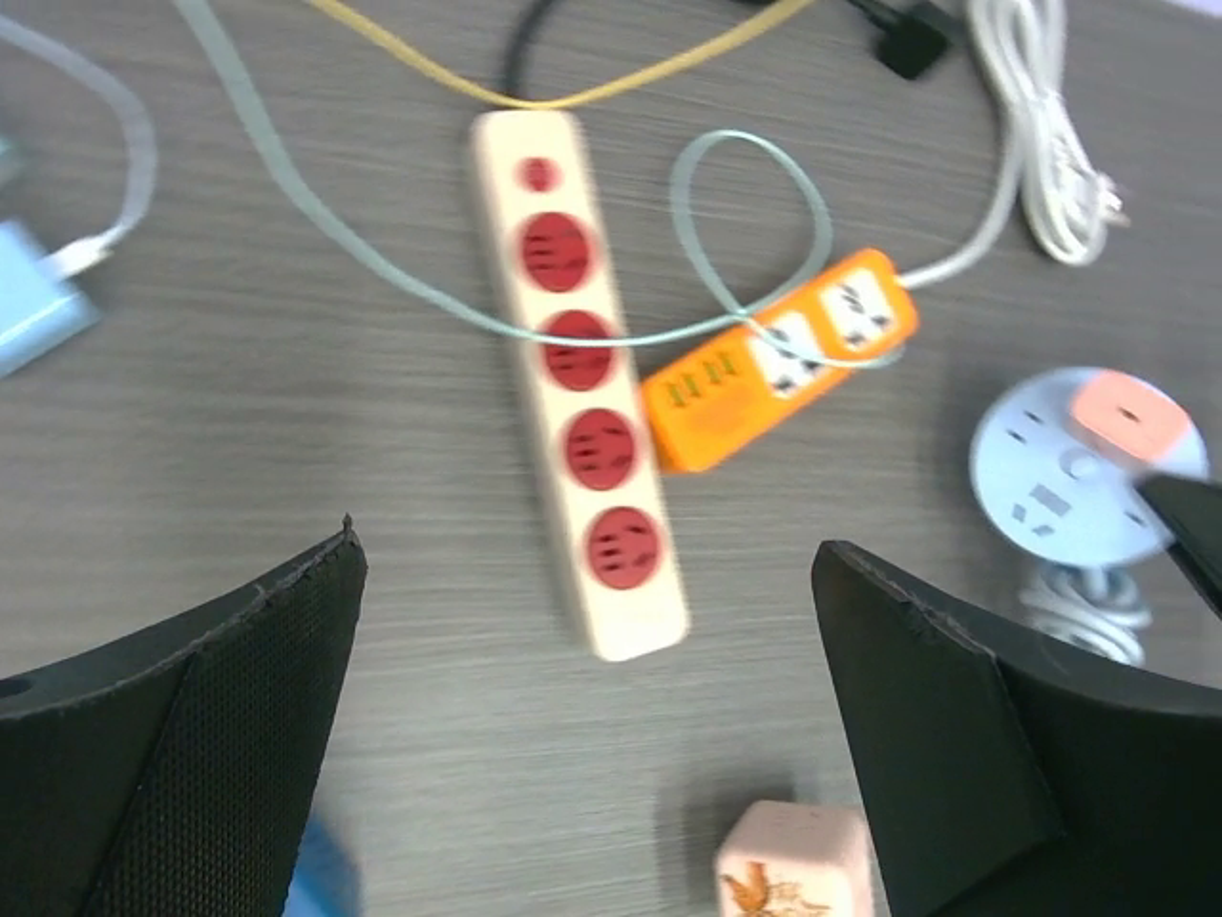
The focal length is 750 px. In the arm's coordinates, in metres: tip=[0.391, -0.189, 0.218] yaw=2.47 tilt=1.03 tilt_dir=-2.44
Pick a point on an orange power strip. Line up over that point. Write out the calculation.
Orange power strip: pixel (736, 386)
Going straight down, the gripper lands at: (458, 556)
Offset right in the picture ≈ 0.122 m
Offset up in the picture ≈ 0.079 m
Picture right, in the arm's axes = (cos(yaw), sin(yaw)) = (cos(2.47), sin(2.47)) = (-0.783, 0.622)
Picture up, in the arm's axes = (-sin(yaw), cos(yaw)) = (-0.622, -0.783)
Move = offset right × picture right + offset up × picture up = 0.122 × (-0.783, 0.622) + 0.079 × (-0.622, -0.783) = (-0.145, 0.014) m
Target = tip + move = (0.391, -0.189) + (-0.145, 0.014) = (0.246, -0.175) m
Distance to move = √((-0.145)² + 0.014²) = 0.146 m
Lined up already (within 0.02 m)? 0.146 ≥ 0.02, so no
